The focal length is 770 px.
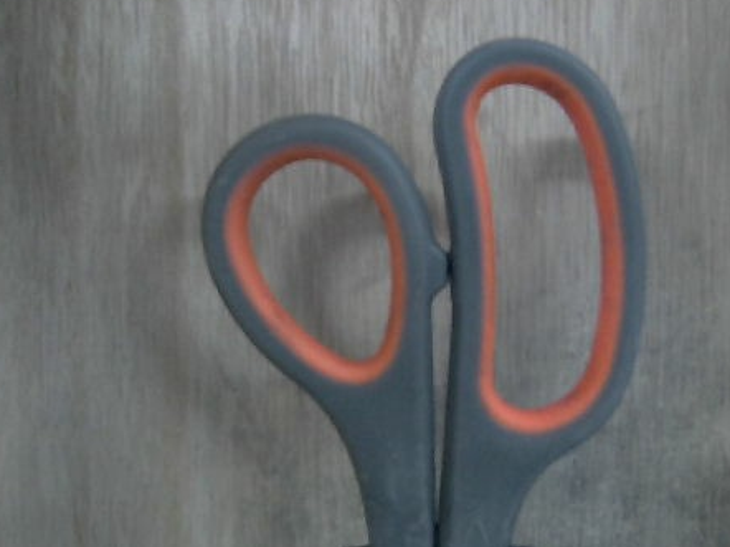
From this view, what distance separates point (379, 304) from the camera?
17.2 centimetres

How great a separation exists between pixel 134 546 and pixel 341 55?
12.1 cm

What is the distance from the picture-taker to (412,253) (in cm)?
13.0

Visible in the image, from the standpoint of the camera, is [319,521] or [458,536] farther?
[319,521]

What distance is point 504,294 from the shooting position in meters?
0.171

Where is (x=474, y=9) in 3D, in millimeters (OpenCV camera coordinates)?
(23, -55, 164)

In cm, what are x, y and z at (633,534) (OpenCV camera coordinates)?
(6.3, 6.2, 17.7)

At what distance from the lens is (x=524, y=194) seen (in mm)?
168

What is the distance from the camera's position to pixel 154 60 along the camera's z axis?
17.0cm

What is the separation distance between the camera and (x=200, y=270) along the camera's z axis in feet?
0.564

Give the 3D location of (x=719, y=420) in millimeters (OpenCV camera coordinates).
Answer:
(81, 34, 173)

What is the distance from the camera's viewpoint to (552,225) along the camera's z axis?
168mm

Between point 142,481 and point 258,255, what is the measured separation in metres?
0.059

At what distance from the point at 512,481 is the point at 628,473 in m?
0.053

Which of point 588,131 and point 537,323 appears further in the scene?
point 537,323

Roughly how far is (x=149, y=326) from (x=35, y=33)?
68 millimetres

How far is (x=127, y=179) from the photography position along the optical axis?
0.172 metres

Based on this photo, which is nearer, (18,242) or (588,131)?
(588,131)

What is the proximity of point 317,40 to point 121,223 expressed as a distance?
59mm

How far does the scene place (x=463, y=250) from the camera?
13.1 cm

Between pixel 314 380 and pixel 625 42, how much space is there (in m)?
0.098
